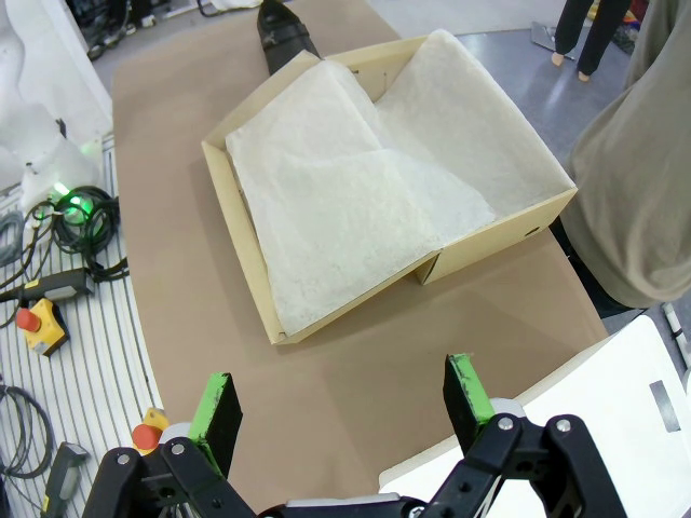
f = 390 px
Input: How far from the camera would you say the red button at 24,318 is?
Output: approximately 52.0 cm
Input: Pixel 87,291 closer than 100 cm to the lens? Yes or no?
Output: yes
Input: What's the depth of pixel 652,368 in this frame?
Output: approximately 33.5 cm
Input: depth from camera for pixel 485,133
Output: approximately 50.7 cm
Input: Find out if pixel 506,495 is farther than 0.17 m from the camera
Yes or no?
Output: yes
